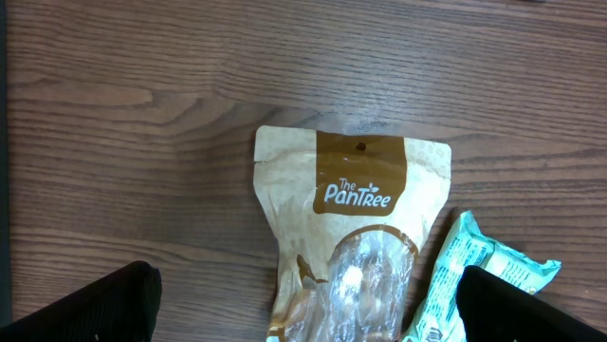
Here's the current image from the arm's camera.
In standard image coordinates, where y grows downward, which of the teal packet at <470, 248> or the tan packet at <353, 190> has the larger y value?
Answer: the teal packet
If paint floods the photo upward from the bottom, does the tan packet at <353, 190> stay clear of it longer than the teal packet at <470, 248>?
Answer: yes
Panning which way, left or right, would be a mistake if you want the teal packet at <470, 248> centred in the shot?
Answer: left
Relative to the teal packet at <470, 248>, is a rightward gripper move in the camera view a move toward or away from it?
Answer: toward
